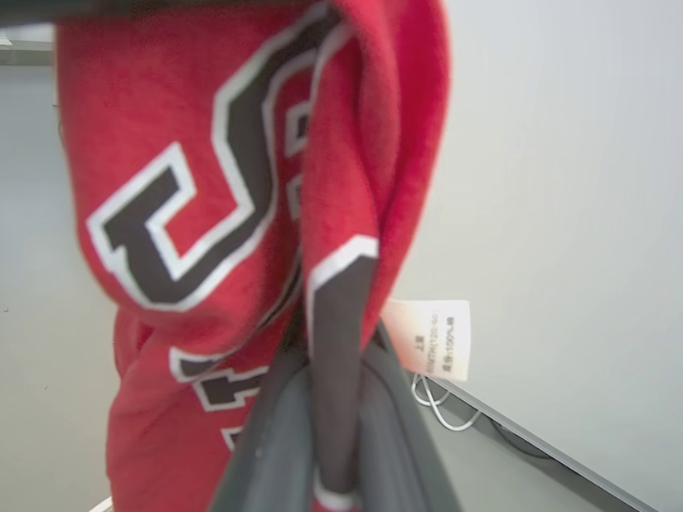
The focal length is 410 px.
Operator: distance camera the point at (593, 32)
(in cm)
Robot: Around 46.2 cm.
Operator: I'm trying to tell which is farther from the camera, the point at (506, 63) or the point at (540, 502).
Robot: The point at (540, 502).
Operator: The point at (630, 237) is how far from the camera (cm)?
Robot: Around 50.1 cm.
Operator: For the log: distance between the point at (39, 420) and the point at (593, 32) (cm)?
Robot: Around 90.4 cm.
Operator: How far back from the lens is the point at (536, 50) (cm)?
Robot: Around 50.0 cm.
Operator: Let me check the distance from the point at (536, 50) to the point at (545, 218). (in cm)
Robot: Around 21.2 cm.
Operator: How much distance separates the camera from the point at (545, 218) (cm)?
Robot: Around 55.2 cm.
